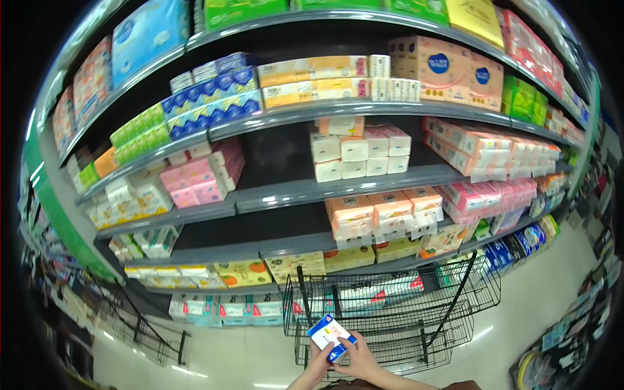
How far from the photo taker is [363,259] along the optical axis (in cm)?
112.8

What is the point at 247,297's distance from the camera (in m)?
1.472

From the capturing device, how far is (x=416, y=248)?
3.746ft

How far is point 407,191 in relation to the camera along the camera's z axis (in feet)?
2.741

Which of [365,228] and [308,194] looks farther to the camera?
[365,228]

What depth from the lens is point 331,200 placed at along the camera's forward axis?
83.0cm

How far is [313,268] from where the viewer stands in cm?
103.2

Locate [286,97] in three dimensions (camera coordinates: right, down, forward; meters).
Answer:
(-0.106, -0.330, 0.513)

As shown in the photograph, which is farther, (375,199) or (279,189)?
(375,199)

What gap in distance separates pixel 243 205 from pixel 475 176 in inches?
36.93

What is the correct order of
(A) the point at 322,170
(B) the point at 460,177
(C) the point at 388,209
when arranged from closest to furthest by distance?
1. (A) the point at 322,170
2. (C) the point at 388,209
3. (B) the point at 460,177

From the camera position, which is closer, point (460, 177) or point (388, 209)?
point (388, 209)

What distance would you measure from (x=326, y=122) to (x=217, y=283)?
3.577ft

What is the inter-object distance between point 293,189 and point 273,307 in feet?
3.802

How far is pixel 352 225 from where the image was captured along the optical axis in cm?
78.9

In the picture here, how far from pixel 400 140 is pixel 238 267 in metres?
1.004

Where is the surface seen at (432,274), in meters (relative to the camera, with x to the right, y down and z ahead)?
(1.044, 0.619, 1.611)

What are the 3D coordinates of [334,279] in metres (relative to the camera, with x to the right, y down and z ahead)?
(0.098, 0.542, 1.488)

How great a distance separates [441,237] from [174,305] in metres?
2.288

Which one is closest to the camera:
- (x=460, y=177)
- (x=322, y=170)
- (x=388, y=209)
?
(x=322, y=170)

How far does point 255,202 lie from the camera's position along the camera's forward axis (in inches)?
26.85

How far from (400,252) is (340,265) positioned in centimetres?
38.2

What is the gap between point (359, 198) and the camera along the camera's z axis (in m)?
0.832
